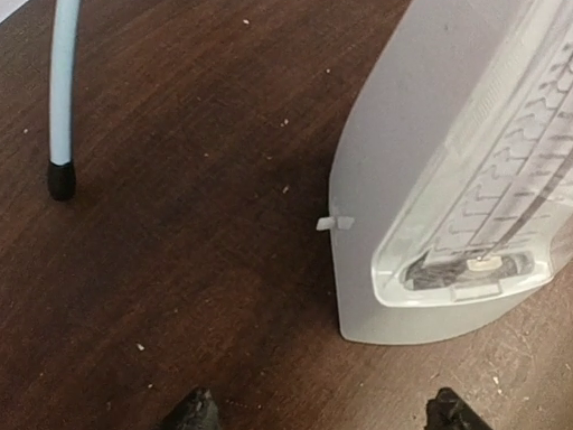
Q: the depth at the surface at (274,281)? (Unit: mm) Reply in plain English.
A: Approximately 198 millimetres.
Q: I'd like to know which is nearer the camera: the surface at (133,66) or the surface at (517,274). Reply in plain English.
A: I'd say the surface at (517,274).
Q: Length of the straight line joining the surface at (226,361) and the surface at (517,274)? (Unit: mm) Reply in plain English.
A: Roughly 142 millimetres in a straight line.
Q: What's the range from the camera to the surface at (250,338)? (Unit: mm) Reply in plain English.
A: Roughly 186 millimetres from the viewpoint.
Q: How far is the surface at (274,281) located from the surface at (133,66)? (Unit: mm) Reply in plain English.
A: Around 204 millimetres, point to point.
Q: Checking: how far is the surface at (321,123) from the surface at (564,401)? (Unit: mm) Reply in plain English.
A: About 230 millimetres apart.
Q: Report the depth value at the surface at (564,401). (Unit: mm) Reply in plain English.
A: Roughly 158 millimetres.
